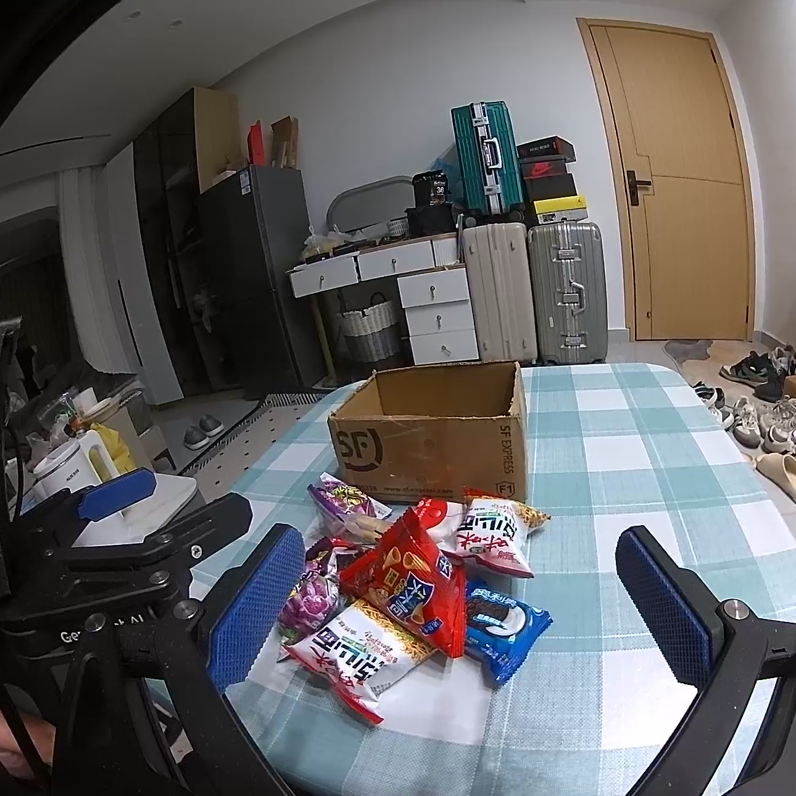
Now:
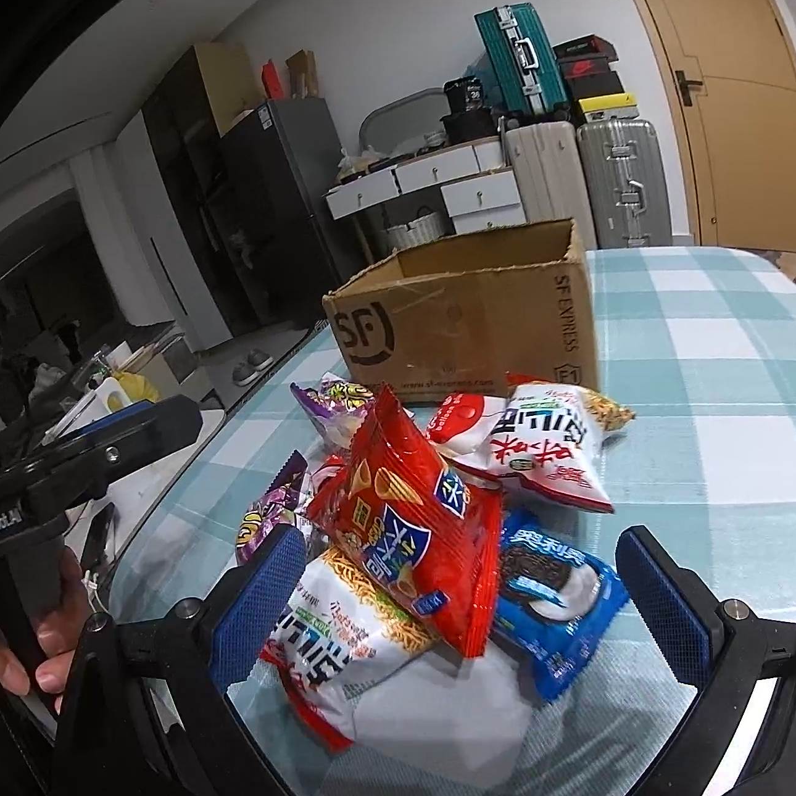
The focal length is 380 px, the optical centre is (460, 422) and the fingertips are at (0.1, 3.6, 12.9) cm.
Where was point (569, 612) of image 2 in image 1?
[509, 631]
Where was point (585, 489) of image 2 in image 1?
[516, 564]
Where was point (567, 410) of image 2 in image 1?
[505, 517]
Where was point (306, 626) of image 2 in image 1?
[349, 647]
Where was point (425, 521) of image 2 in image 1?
[431, 580]
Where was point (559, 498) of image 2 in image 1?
[500, 570]
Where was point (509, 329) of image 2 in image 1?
[467, 457]
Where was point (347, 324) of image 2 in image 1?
[346, 440]
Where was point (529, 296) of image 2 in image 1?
[482, 437]
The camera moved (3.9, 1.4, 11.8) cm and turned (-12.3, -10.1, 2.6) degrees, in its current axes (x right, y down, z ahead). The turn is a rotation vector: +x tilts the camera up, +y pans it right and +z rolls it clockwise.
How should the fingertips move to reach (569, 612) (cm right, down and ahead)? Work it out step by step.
In image 1: (509, 631)
Lens distortion: too large to triangulate
Depth by eye ≈ 13.6 cm
Right of the camera ≈ 4.4 cm
Down from the camera ≈ 7.7 cm
From the fingertips = (right, down, depth) - fingertips = (4.4, 7.7, 13.6) - (0.1, 3.6, 12.9) = (4.3, 4.1, 0.7) cm
If I closed now, would that point be between the fingertips? no
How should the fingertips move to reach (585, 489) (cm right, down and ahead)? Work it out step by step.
In image 1: (516, 564)
Lens distortion: too large to triangulate
Depth by eye ≈ 16.5 cm
Right of the camera ≈ 5.7 cm
Down from the camera ≈ 3.0 cm
From the fingertips = (right, down, depth) - fingertips = (5.7, 3.0, 16.5) - (0.1, 3.6, 12.9) = (5.6, -0.6, 3.6) cm
If I closed now, would that point be between the fingertips? no
